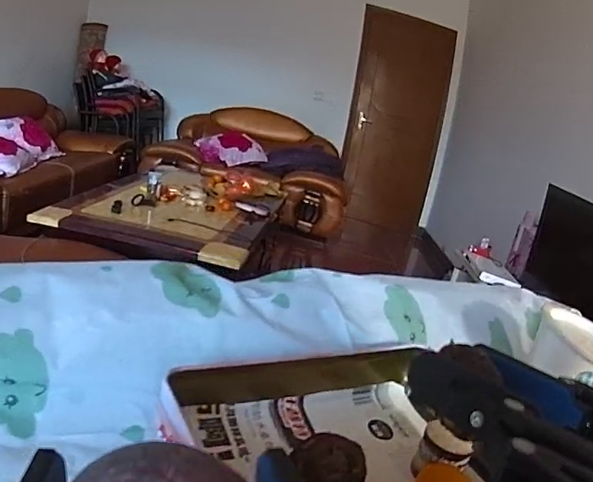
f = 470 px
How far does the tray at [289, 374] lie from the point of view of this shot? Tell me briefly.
Close to 0.27 m.

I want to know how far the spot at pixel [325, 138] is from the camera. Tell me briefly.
Around 4.29 m.

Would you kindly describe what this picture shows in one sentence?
A living room with brown leather sofas, a low table covered in assorted items and a closed door is seen beyond a cloth-covered surface holding a shallow box or tray, with dark gripper parts in the foreground.

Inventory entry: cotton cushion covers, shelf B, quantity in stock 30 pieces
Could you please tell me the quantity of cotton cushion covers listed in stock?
30 pieces

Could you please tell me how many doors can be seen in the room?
There is one door in view.

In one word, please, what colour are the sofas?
Brown

